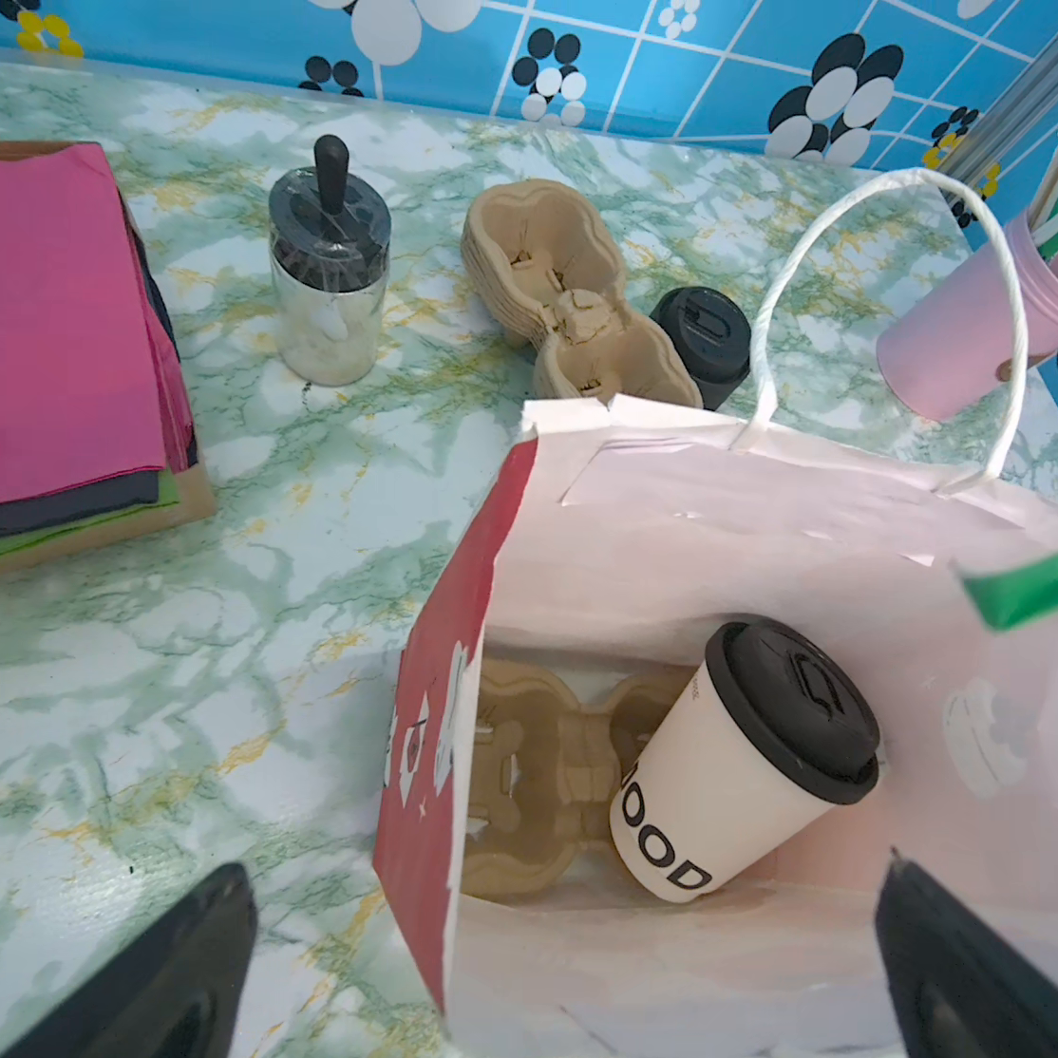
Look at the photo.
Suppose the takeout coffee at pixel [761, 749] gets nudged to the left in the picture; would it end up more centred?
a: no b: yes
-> b: yes
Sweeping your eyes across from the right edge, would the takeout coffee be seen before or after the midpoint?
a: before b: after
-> a: before
